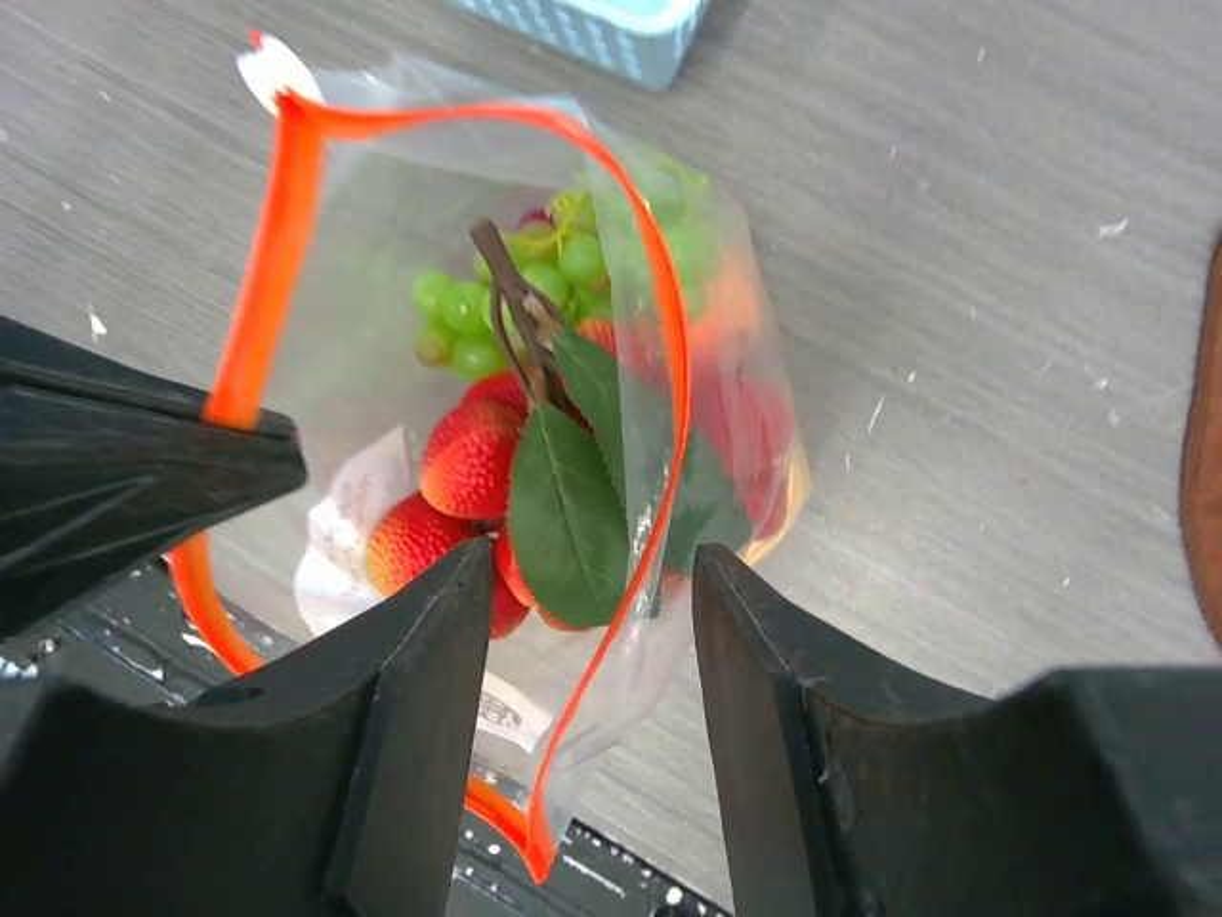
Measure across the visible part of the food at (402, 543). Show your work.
Real size ≈ 3.0 cm
Endpoints: (367, 569), (444, 513)
Apparent size = √((444 - 367)² + (569 - 513)²) = 95 px
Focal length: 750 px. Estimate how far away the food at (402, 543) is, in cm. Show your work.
Depth = focal length × real size / apparent size = 750 × 3.0 / 95 = 23.7 cm
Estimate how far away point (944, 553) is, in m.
0.37
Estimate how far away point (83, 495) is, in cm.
15.3
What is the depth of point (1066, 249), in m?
0.35
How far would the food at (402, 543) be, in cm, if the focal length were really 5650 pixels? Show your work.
Depth = focal length × real size / apparent size = 5650 × 3.0 / 95 = 178.4 cm
